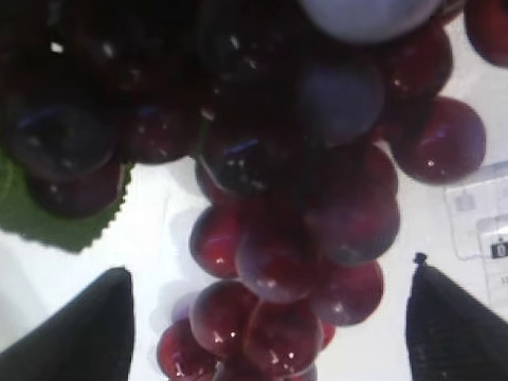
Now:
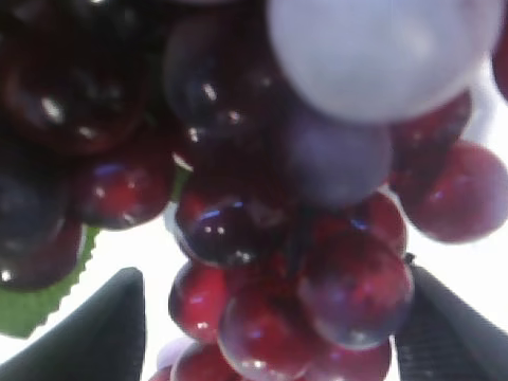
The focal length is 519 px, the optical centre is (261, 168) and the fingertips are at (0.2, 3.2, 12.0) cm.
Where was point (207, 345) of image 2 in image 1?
[223, 281]
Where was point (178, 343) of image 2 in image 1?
[190, 295]
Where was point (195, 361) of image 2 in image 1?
[211, 298]
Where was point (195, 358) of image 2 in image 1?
[211, 295]
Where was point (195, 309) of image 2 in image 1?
[213, 248]
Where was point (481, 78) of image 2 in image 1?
[458, 38]
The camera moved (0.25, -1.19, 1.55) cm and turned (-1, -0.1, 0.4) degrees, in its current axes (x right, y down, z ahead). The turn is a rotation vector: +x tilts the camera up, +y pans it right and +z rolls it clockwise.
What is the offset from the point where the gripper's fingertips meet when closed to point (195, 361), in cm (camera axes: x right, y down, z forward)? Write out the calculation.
Match in image 1: (211, 298)
Lens distortion: small
Without the rotation = (211, 298) rotated by (1, 0.1, -0.4) degrees = (213, 289)
Parallax in y = 289 − 361 = -72 px
Pixels from centre = 289 − 168 = 121 px
Depth = (focal length × move down − pixels from centre × move ahead) / parallax = (519 × (-1.19) − 121 × 1.55) / (-72) = (-617.61 − 187.55) / (-72) = -805.16 / (-72) = 11.2 cm
Right of the camera = (x − centre x) × depth / focal length = (195 − 261) × 11.2 / 519 = -1.4 cm
Down from the camera = (y − centre y) × depth / focal length = (361 − 168) × 11.2 / 519 = 4.2 cm
From the fingertips = (right, down, depth) − fingertips = (-1.4, 4.2, 11.2) − (0.2, 3.2, 12.0) = (-1.6, 1.0, -0.8) cm
Is that point where the fingertips would close? yes
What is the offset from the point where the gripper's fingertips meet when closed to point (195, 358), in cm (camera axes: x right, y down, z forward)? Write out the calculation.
Match in image 1: (211, 295)
Lens distortion: small
Without the rotation = (211, 295) rotated by (1, 0.1, -0.4) degrees = (213, 286)
Parallax in y = 286 − 358 = -72 px
Pixels from centre = 286 − 168 = 118 px
Depth = (focal length × move down − pixels from centre × move ahead) / parallax = (519 × (-1.19) − 118 × 1.55) / (-72) = (-617.61 − 182.9) / (-72) = -800.51 / (-72) = 11.1 cm
Right of the camera = (x − centre x) × depth / focal length = (195 − 261) × 11.1 / 519 = -1.4 cm
Down from the camera = (y − centre y) × depth / focal length = (358 − 168) × 11.1 / 519 = 4.1 cm
From the fingertips = (right, down, depth) − fingertips = (-1.4, 4.1, 11.1) − (0.2, 3.2, 12.0) = (-1.6, 0.9, -0.9) cm
Is that point where the fingertips would close? yes
